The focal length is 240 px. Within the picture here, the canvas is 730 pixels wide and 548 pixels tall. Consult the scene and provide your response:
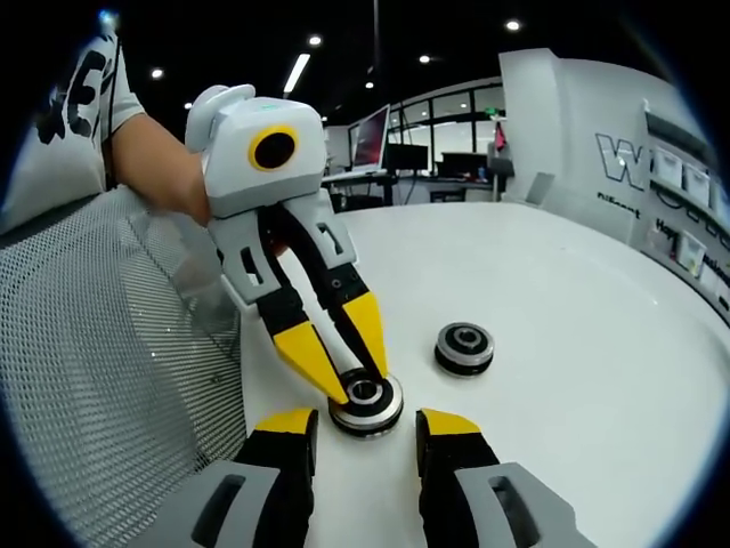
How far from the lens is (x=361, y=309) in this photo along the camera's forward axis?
0.13m

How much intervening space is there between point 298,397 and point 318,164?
13.8cm

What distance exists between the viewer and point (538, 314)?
7.88 inches

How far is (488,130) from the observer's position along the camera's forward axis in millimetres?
2267

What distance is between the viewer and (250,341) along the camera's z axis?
0.19m

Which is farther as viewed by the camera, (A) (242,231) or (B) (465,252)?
(B) (465,252)

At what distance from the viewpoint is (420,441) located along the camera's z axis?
0.306ft

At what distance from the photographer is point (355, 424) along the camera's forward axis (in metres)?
0.11

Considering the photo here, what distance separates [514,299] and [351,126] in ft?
15.62

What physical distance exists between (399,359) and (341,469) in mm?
89

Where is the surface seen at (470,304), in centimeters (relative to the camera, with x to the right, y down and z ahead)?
(10.3, 1.2, 22.5)

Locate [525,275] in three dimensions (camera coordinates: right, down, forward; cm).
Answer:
(21.2, -2.2, 27.4)

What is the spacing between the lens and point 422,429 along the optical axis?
92 mm

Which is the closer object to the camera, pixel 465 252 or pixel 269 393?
pixel 269 393

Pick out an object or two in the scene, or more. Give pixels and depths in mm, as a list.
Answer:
- held wheel (367, 402): 117 mm

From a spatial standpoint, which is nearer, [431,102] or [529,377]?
[529,377]

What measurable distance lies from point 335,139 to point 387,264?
4416mm

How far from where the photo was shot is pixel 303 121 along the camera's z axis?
8.8 centimetres
